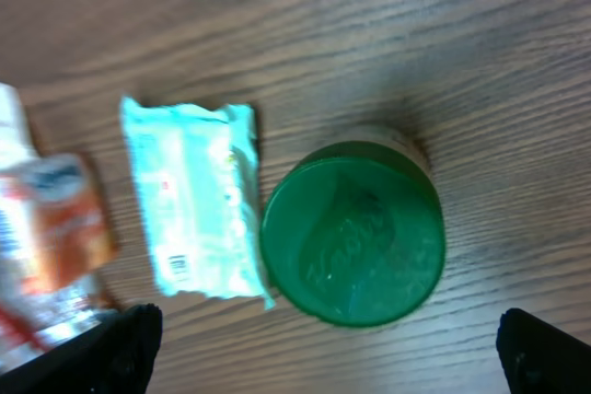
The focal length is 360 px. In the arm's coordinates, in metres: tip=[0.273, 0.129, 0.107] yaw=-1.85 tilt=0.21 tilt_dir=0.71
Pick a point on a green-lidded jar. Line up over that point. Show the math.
Green-lidded jar: at (354, 234)
Where the gripper would land: (346, 270)
Error right in the picture ≈ 0.002 m
Error up in the picture ≈ 0.013 m
Picture right, in the arm's axes = (cos(yaw), sin(yaw)) = (cos(-1.85), sin(-1.85)) = (-0.276, -0.961)
Picture up, in the arm's axes = (-sin(yaw), cos(yaw)) = (0.961, -0.276)
Move = error right × picture right + error up × picture up = 0.002 × (-0.276, -0.961) + 0.013 × (0.961, -0.276) = (0.012, -0.006) m
Goal = tip + move = (0.273, 0.129) + (0.012, -0.006) = (0.285, 0.123) m
Distance to move = √(0.012² + (-0.006)²) = 0.013 m
Already lined up (within 0.02 m)? 0.013 < 0.02, so yes
